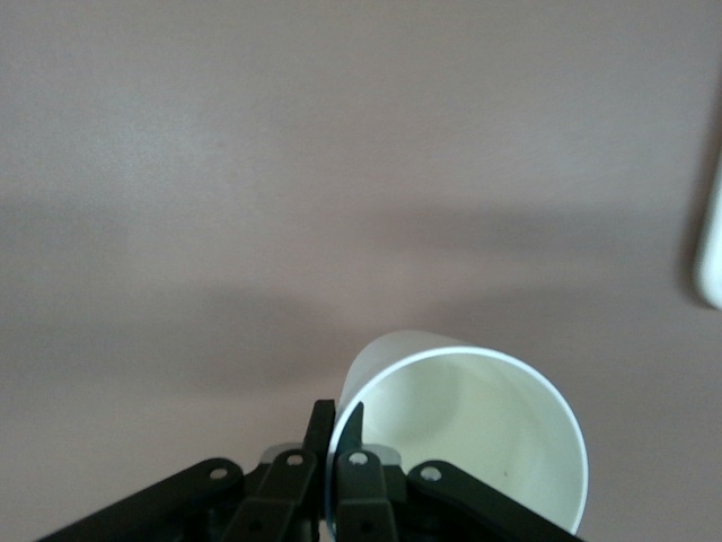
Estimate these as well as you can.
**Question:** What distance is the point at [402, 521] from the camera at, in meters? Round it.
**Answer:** Approx. 0.11 m

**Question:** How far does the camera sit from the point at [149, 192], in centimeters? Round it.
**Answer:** Approx. 27 cm

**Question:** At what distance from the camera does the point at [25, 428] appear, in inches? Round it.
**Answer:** Approx. 12 in

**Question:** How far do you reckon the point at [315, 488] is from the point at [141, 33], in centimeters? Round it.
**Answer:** Approx. 27 cm

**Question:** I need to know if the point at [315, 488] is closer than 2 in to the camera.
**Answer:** No

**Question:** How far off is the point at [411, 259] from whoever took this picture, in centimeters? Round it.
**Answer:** Approx. 29 cm

